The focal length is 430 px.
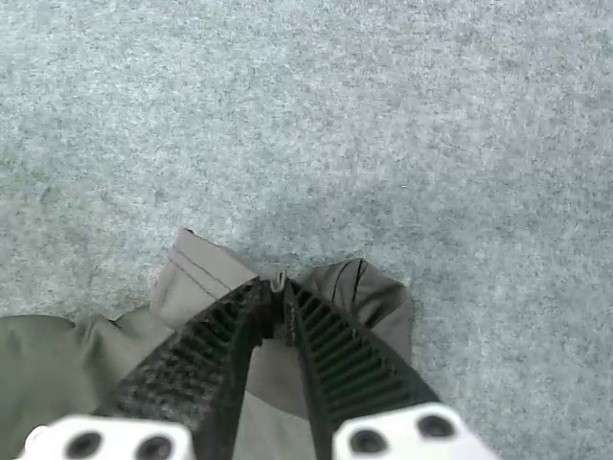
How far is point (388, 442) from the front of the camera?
0.073 m

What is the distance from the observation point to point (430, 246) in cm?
27.9

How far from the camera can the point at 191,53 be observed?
11.88 inches

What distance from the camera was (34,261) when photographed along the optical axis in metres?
0.283

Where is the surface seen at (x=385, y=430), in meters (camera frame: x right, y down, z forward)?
(0.014, 0.035, 0.075)

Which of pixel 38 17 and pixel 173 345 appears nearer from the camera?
pixel 173 345

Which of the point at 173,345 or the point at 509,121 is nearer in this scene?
the point at 173,345

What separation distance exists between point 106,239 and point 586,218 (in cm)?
31.0

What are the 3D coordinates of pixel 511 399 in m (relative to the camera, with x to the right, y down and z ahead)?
(0.125, 0.104, 0.259)

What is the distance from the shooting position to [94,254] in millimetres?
285

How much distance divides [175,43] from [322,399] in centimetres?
28.4

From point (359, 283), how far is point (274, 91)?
14.2 centimetres

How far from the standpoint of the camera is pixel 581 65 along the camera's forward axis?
288 mm

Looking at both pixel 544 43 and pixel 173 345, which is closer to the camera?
pixel 173 345

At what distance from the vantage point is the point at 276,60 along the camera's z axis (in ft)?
0.981

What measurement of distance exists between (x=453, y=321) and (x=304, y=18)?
225 mm

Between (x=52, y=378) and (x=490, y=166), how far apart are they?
0.961 ft

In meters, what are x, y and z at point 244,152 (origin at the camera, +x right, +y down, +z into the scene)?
(-0.037, -0.048, 0.290)

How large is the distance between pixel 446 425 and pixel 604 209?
26.4 centimetres

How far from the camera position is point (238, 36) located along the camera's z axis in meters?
0.302

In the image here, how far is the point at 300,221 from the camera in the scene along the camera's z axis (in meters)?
0.281
